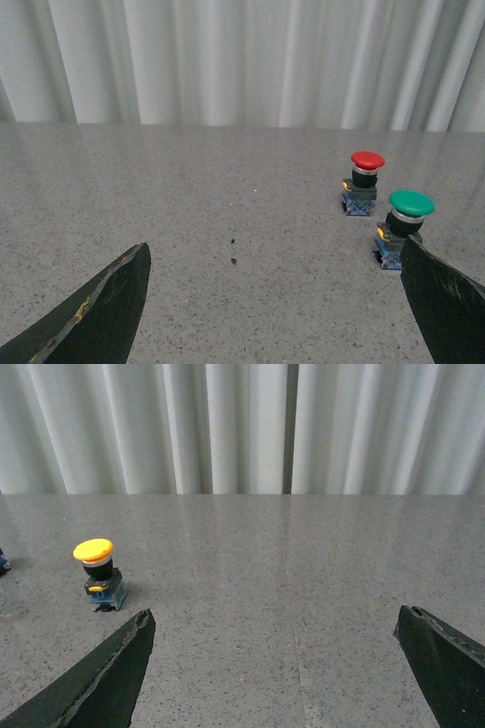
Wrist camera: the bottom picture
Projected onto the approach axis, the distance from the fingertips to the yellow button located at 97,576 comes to 19.0cm.
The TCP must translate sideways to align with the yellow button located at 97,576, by 16.6cm to the left.
